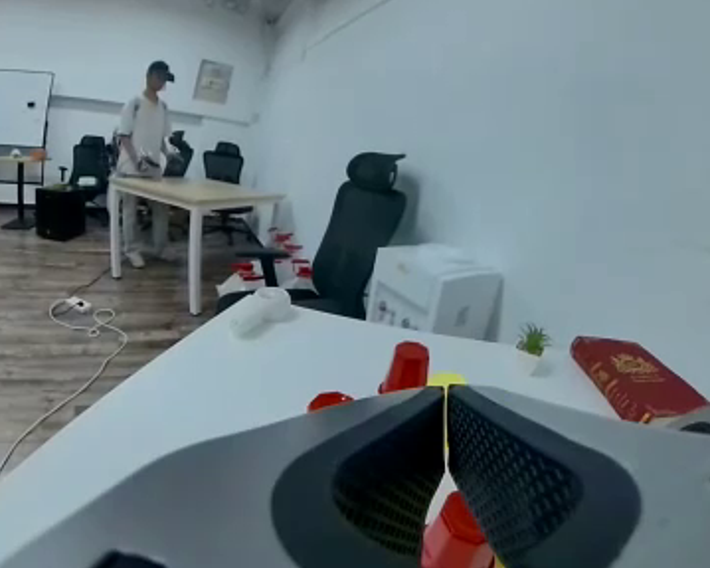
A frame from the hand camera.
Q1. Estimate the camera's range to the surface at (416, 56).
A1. 117.0 cm or so.

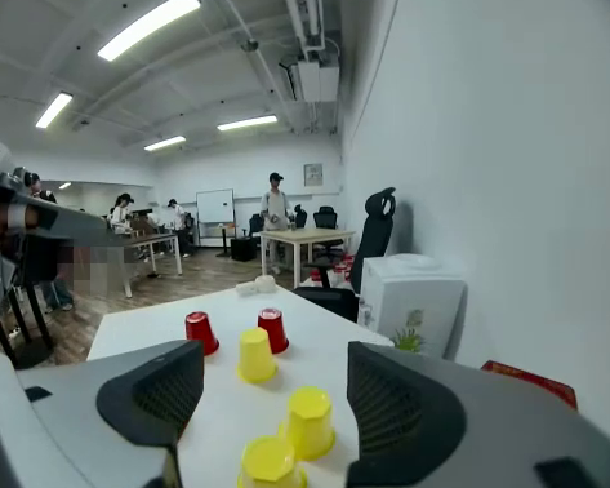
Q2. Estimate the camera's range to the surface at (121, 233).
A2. 247.1 cm or so.

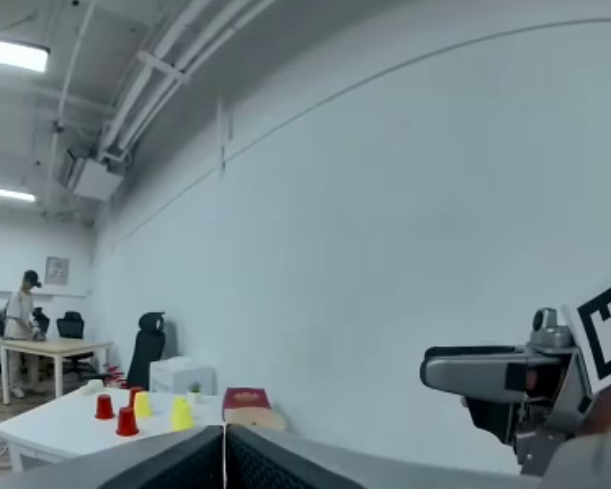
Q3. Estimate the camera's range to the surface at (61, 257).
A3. 342.8 cm or so.

